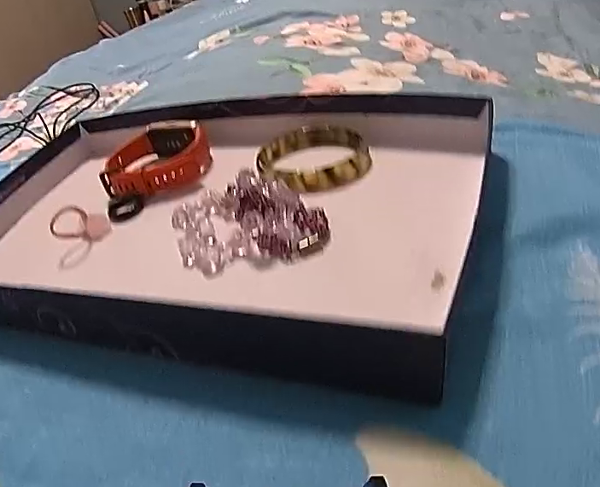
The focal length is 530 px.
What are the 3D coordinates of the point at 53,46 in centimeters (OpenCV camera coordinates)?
(-128.5, -113.8, 248.7)

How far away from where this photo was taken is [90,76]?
1121mm

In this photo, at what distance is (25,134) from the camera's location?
0.881 meters

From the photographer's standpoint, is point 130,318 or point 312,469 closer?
point 312,469

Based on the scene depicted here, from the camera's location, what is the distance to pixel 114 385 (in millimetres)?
184

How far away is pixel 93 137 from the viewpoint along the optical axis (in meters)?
0.383

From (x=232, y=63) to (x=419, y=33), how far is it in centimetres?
33.5

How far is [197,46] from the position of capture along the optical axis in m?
0.958

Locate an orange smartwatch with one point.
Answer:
(160, 163)

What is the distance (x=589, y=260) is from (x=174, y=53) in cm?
98.7

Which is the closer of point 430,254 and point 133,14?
point 430,254

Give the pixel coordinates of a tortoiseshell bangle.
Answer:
(316, 159)

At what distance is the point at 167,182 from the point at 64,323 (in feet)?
0.385

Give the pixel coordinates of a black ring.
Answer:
[125,207]

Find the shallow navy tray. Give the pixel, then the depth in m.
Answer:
[196,338], 0.173 m

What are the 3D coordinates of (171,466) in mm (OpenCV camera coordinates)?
(-41, 69, 149)

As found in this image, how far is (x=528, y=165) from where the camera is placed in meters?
0.257

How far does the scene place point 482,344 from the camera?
169 mm

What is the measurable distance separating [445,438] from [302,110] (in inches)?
8.90

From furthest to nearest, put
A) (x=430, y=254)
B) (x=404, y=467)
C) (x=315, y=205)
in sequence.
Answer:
1. (x=315, y=205)
2. (x=430, y=254)
3. (x=404, y=467)

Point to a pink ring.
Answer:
(77, 227)

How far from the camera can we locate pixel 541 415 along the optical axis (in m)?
0.141
